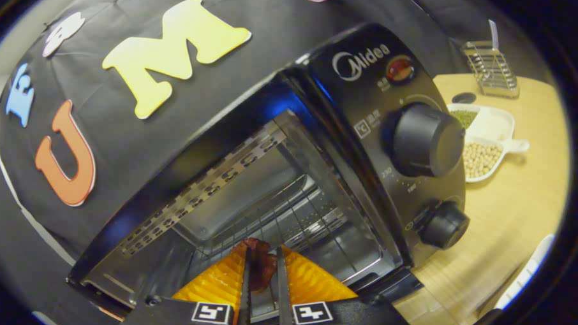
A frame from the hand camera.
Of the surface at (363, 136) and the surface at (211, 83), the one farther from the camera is the surface at (211, 83).
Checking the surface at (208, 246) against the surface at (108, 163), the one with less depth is the surface at (208, 246).
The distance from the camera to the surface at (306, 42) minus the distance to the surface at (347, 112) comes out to 36.1 cm.
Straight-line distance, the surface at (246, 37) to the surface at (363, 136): 48.9 cm.
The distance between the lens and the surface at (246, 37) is 40.2 cm.
